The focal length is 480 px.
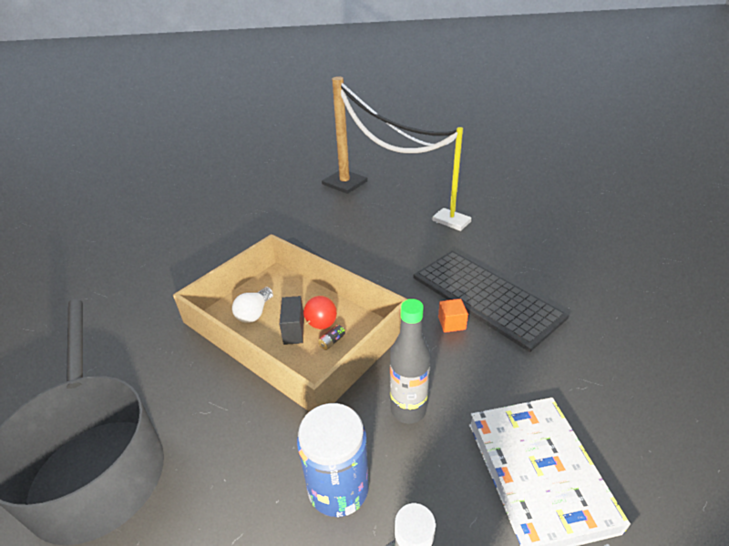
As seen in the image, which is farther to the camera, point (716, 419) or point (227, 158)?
point (227, 158)

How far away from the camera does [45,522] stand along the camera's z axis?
0.605 metres

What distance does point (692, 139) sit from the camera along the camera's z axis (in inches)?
62.20

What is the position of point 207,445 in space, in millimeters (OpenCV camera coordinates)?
(-250, 275, 762)

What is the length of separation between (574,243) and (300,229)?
67.8 cm

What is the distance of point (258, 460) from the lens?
73.8 cm

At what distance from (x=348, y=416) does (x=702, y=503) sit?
50.8 centimetres

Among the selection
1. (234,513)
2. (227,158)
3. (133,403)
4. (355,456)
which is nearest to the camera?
(355,456)

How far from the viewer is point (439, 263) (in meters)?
1.081

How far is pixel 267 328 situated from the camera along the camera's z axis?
95.8 centimetres

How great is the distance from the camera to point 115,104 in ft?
6.786

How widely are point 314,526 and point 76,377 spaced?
0.425 m

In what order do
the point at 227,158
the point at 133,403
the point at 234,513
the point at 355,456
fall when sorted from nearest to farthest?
1. the point at 355,456
2. the point at 234,513
3. the point at 133,403
4. the point at 227,158

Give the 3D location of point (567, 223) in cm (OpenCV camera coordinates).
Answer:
(51.6, -12.6, 122.0)

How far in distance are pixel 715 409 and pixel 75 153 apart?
6.326ft

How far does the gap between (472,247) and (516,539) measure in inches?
26.28

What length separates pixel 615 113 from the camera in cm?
178.2

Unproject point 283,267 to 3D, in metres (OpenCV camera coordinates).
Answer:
(-0.187, -0.012, 1.112)

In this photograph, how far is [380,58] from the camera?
247.6 cm

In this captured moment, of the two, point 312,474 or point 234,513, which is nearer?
point 312,474

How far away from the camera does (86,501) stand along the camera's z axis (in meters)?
0.606

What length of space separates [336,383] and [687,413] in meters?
0.571
